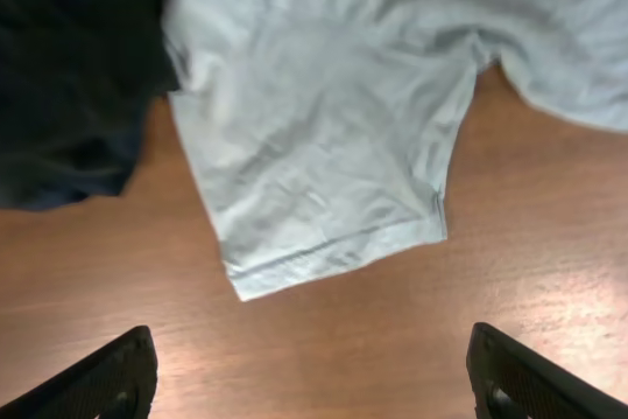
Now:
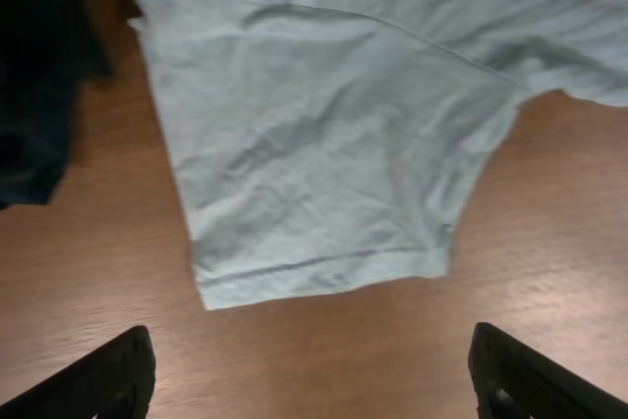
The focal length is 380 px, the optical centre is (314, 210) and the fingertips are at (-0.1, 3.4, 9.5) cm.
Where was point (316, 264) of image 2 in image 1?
[329, 246]
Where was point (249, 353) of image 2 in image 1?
[280, 336]
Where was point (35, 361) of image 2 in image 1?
[98, 337]
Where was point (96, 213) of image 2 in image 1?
[155, 206]
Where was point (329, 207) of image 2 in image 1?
[329, 193]
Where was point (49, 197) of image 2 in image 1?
[121, 191]
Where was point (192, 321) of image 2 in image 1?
[231, 306]
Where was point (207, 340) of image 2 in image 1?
[243, 323]
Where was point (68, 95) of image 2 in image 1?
[142, 108]
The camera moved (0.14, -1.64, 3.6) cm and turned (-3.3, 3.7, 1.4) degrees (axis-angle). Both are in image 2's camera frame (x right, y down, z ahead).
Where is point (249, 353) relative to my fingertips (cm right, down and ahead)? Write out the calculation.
Same point in image 1: (280, 336)
Lens distortion: small
Corrected for the turn = (280, 336) rotated by (3.3, -3.7, -1.4) degrees = (259, 314)
Shift in y = 314 - 353 = -39 px
Pixels from centre = 314 - 210 = 104 px
Depth = (focal length * move down - pixels from centre * move ahead) / shift = (380 * (-1.64) - 104 * 3.6) / (-39) = (-623.2 - 374.4) / (-39) = -997.6 / (-39) = 25.6 cm
Right of the camera = (x - centre x) * depth / focal length = (249 - 314) * 25.6 / 380 = -4.4 cm
Down from the camera = (y - centre y) * depth / focal length = (353 - 210) * 25.6 / 380 = 9.6 cm
From the fingertips = (right, down, depth) - fingertips = (-4.4, 9.6, 25.6) - (-0.1, 3.4, 9.5) = (-4.3, 6.2, 16.1) cm
Between the fingers? no
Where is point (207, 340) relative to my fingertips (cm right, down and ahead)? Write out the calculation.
Same point in image 1: (243, 323)
Lens distortion: small
Corrected for the turn = (243, 323) rotated by (3.3, -3.7, -1.4) degrees = (221, 303)
Shift in y = 303 - 340 = -37 px
Pixels from centre = 303 - 210 = 93 px
Depth = (focal length * move down - pixels from centre * move ahead) / shift = (380 * (-1.64) - 93 * 3.6) / (-37) = (-623.2 - 334.8) / (-37) = -958 / (-37) = 25.9 cm
Right of the camera = (x - centre x) * depth / focal length = (207 - 314) * 25.9 / 380 = -7.3 cm
Down from the camera = (y - centre y) * depth / focal length = (340 - 210) * 25.9 / 380 = 8.9 cm
From the fingertips = (right, down, depth) - fingertips = (-7.3, 8.9, 25.9) - (-0.1, 3.4, 9.5) = (-7.2, 5.5, 16.4) cm
Between the fingers? no
